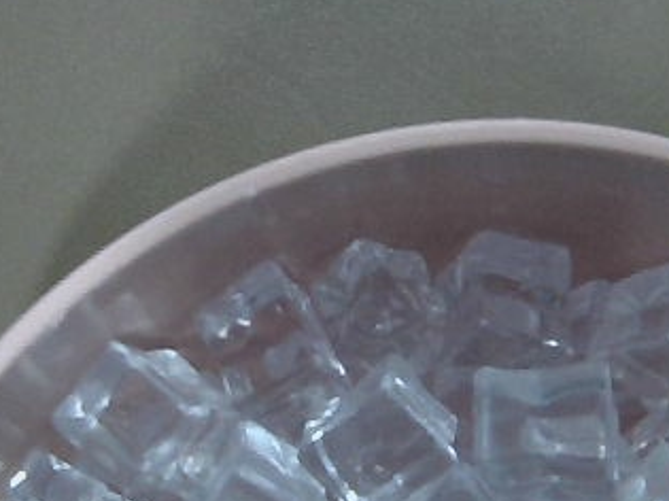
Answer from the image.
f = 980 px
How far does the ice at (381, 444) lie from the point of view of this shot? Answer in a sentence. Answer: The distance from the camera to the ice at (381, 444) is 18.8 cm.
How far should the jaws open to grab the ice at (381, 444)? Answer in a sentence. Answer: For the ice at (381, 444), the width is 2.7 cm.
